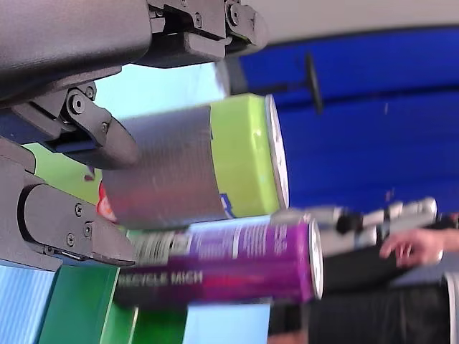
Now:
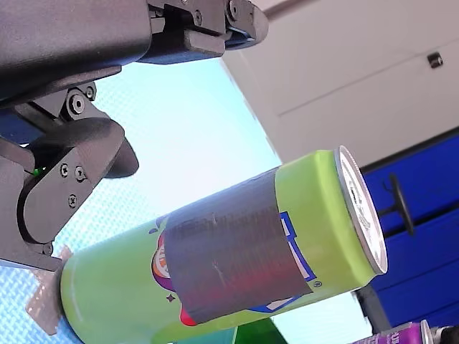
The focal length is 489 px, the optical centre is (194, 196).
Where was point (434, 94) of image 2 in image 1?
out of view
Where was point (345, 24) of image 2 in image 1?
out of view
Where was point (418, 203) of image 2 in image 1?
[330, 83]
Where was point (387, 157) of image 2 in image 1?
[306, 34]
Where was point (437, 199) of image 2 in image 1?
[351, 85]
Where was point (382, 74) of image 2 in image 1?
out of view
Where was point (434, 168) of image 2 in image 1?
[352, 56]
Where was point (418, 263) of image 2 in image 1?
[321, 141]
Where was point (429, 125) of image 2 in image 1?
[356, 15]
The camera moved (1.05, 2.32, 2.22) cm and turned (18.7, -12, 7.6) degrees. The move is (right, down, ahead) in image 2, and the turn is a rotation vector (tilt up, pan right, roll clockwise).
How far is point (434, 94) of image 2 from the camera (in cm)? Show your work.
In image 1: out of view, so can't triangulate
Depth ≈ 210.8 cm
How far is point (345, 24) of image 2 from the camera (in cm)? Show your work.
In image 1: out of view, so can't triangulate
Depth ≈ 211.0 cm
